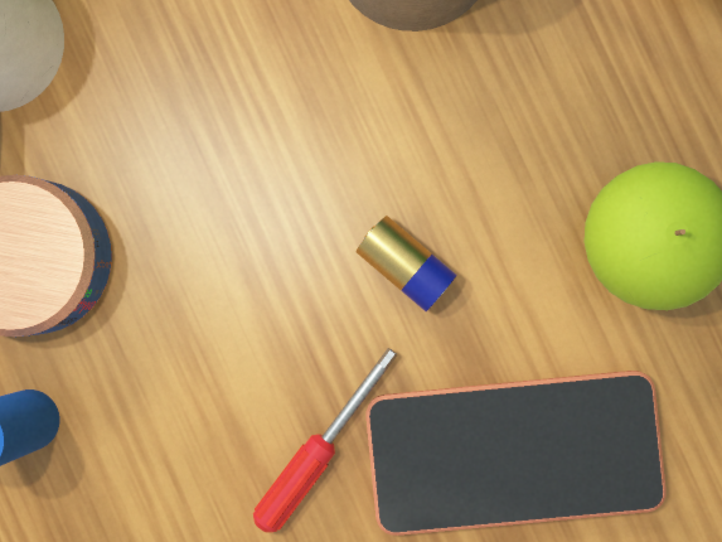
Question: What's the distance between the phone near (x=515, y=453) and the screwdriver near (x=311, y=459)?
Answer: 109 mm

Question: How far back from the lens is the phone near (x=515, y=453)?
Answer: 503 mm

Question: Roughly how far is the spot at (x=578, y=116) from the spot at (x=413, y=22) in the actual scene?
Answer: 104 mm

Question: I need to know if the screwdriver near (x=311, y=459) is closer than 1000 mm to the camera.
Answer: yes

